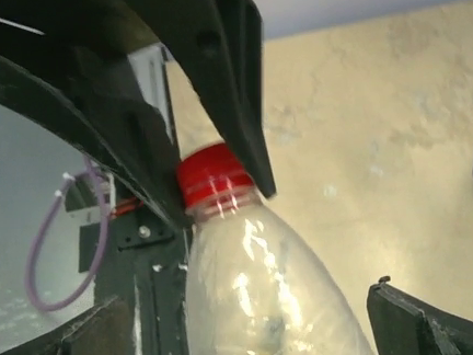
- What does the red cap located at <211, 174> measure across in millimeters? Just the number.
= 25
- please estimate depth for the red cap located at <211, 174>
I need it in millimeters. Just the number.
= 178
